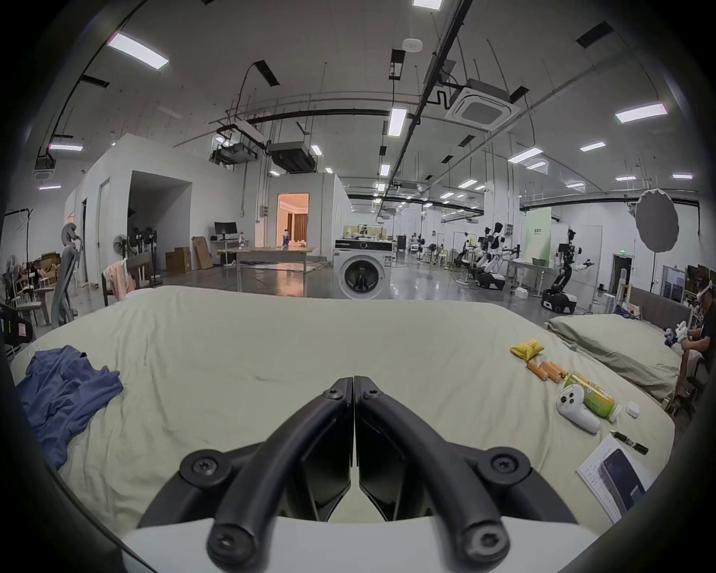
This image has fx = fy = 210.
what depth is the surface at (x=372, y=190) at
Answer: 7991 millimeters
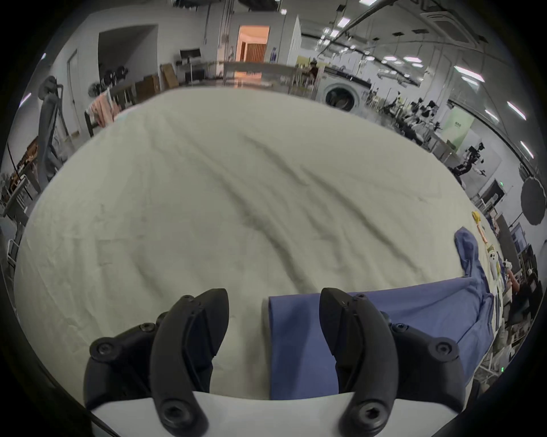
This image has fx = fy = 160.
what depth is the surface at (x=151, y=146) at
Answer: 234 millimeters
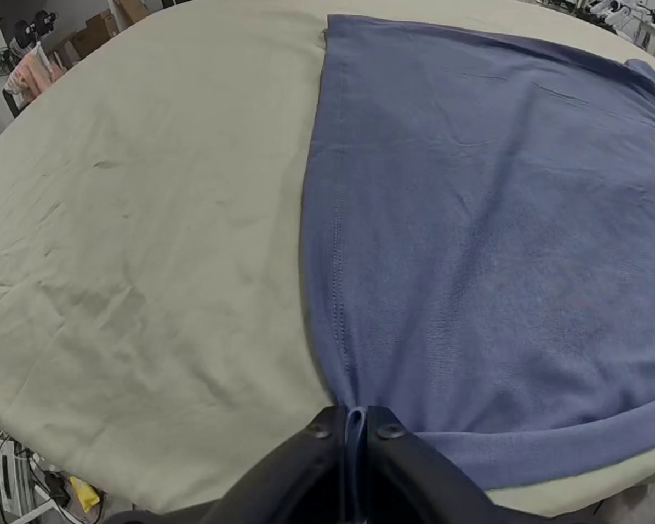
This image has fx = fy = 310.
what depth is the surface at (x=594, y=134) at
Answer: 213 millimeters
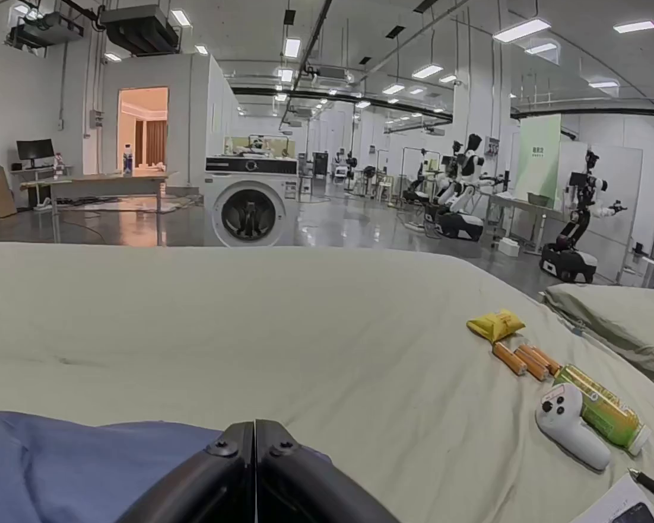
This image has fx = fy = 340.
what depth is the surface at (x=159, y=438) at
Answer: 264 millimeters
